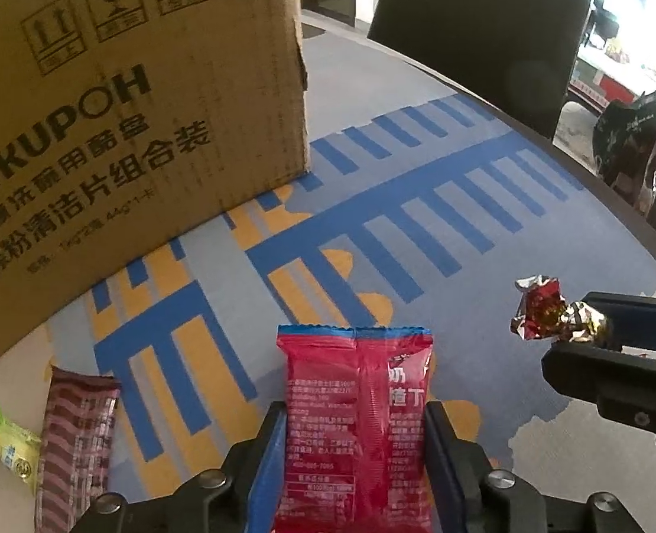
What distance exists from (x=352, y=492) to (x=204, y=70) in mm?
151

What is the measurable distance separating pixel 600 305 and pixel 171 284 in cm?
17.6

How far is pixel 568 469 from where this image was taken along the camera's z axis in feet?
0.327

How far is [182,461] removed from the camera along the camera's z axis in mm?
113

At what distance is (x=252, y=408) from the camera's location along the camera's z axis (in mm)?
124

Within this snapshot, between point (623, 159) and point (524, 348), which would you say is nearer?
point (524, 348)

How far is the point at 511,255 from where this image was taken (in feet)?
0.514

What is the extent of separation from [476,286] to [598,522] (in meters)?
0.112

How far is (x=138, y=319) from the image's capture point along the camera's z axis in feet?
0.491

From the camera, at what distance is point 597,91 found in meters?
1.276

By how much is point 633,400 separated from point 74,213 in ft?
0.665

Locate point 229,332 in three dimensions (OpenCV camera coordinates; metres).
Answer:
(-0.040, 0.026, 0.143)

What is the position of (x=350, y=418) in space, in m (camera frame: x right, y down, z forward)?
(0.007, 0.046, 0.104)

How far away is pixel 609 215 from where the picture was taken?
17.1cm

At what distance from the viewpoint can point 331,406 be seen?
0.107m

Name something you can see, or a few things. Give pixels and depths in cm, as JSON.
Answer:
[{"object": "candy", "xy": [555, 314], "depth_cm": 9.0}, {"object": "tabletop", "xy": [508, 201], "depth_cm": 17.6}]

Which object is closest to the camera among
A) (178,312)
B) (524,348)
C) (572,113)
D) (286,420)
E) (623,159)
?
(286,420)

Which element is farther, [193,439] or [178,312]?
[178,312]
